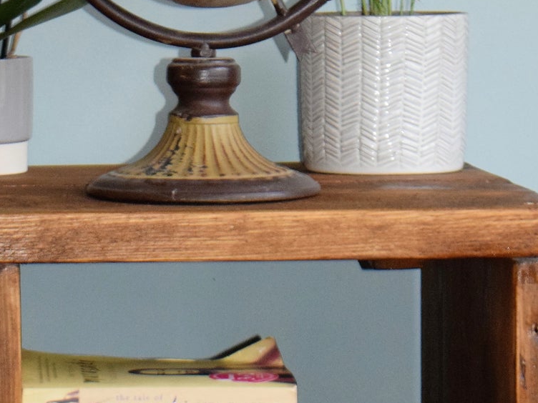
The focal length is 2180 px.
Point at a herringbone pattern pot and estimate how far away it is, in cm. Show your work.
Position in the image: (383, 91)
Opposite edges: (299, 91), (465, 93)
Size in pixels = √((465 − 299)² + (93 − 91)²) = 166 px
True size ≈ 12.8 cm
Distance from the camera = focal length × true size ÷ size in pixels = 2180 × 12.8 ÷ 166 = 168.1 cm
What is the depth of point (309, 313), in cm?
191.2
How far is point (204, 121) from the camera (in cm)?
161.2
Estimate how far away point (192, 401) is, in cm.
154.5
